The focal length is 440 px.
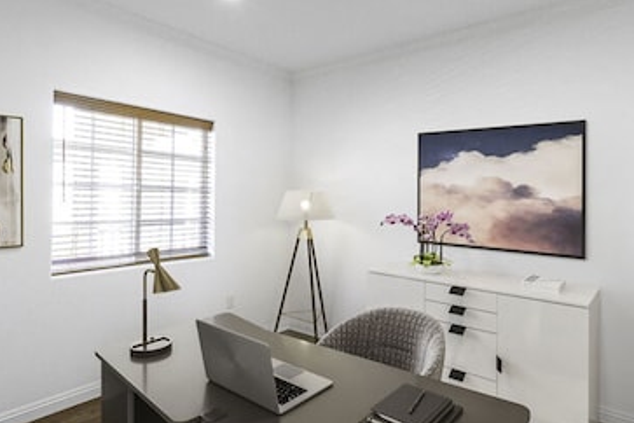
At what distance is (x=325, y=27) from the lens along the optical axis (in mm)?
3146

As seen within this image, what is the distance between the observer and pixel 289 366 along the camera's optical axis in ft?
5.56

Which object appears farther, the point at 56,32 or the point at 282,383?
the point at 56,32

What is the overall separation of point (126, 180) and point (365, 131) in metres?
1.96

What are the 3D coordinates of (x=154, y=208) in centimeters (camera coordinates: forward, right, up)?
(338, -124, 3)

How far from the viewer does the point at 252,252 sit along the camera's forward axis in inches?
159

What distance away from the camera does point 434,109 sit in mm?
3339

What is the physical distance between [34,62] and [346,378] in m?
2.52

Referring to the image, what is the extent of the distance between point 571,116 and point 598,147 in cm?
25

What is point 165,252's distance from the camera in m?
3.47

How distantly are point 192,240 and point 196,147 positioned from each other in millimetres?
769

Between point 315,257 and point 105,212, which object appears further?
point 315,257

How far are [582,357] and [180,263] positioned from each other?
2742 mm

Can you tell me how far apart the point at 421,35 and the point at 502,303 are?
2.03 meters

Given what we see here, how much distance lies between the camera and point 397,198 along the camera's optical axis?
11.8ft

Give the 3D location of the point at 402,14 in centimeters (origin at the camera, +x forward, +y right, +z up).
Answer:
(290, 59, 135)

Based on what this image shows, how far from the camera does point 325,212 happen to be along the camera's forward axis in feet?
12.5

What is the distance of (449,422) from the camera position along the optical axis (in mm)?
1304

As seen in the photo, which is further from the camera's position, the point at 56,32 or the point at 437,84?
the point at 437,84

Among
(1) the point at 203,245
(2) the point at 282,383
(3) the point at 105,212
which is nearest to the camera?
(2) the point at 282,383

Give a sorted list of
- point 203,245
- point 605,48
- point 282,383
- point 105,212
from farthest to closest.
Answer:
point 203,245
point 105,212
point 605,48
point 282,383

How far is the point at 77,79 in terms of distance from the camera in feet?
9.17

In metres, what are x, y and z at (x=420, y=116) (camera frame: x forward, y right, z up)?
(3.43, 0.83, 0.77)
